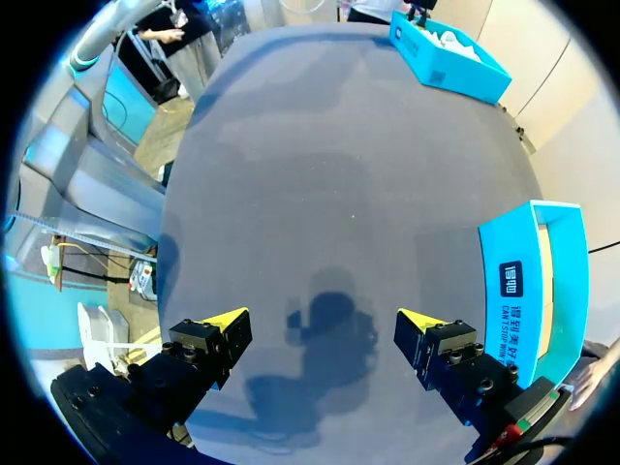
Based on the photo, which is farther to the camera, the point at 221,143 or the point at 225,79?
the point at 225,79

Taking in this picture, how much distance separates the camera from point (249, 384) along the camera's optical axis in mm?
269

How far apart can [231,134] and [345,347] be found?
472 millimetres

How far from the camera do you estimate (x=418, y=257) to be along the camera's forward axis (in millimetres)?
301

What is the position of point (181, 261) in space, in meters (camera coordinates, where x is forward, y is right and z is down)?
(0.320, -0.271, 0.043)

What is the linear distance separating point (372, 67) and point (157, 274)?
74.3 cm

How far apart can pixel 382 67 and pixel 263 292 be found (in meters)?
0.64

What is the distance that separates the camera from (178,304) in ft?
0.99

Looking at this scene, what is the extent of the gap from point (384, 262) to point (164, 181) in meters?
1.17

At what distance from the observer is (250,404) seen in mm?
259

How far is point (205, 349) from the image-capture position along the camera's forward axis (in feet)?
0.21

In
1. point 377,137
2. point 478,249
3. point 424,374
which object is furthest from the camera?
point 377,137

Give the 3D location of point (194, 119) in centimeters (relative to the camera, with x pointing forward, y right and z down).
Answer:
(40.1, -35.2, -32.3)

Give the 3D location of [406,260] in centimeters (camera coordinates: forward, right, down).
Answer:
(30.1, 13.0, 3.4)

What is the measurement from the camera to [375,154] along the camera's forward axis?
343 mm

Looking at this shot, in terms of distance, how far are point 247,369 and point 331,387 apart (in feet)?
0.47

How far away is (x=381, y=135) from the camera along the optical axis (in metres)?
0.35

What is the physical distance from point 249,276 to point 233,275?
0.095 ft

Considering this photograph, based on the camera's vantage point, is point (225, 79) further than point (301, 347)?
Yes

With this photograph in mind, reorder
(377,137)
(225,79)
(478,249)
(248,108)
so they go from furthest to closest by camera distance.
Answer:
(225,79)
(248,108)
(377,137)
(478,249)

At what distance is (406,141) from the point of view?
0.35 meters

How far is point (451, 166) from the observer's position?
33.2 centimetres

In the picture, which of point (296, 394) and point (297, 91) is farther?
point (297, 91)
